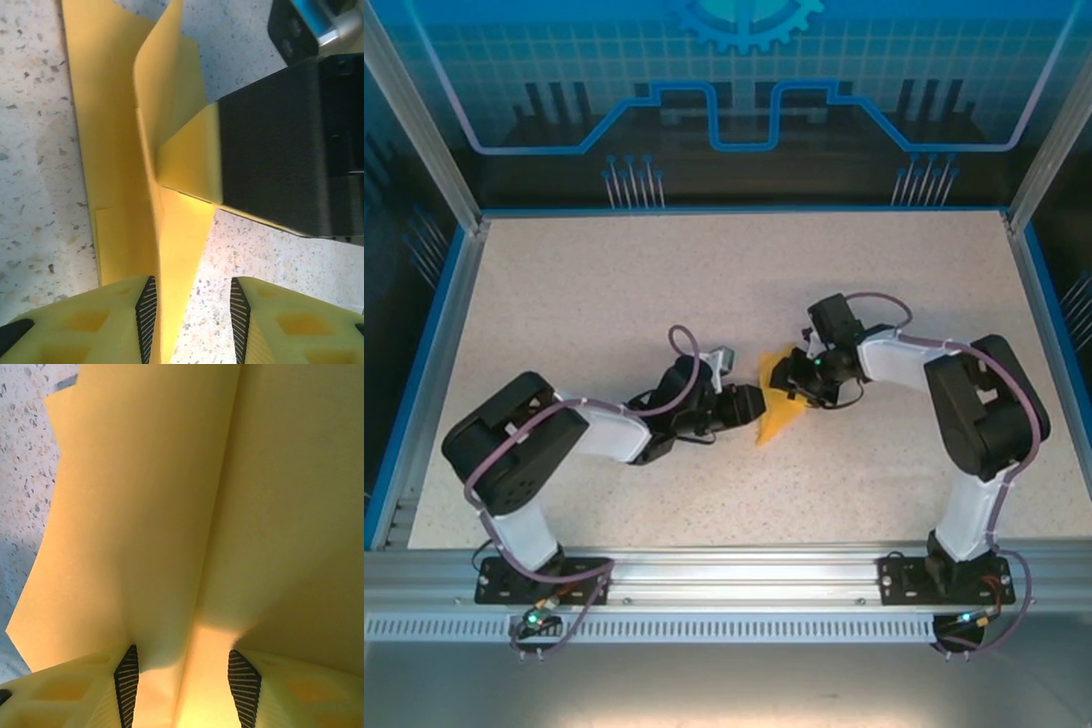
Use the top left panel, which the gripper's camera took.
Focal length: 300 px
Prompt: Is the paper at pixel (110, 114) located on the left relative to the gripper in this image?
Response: Yes

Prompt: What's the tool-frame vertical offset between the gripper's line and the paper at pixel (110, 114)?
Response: Around 1.6 inches up, I think.

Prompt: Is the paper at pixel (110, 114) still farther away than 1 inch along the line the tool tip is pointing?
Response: Yes

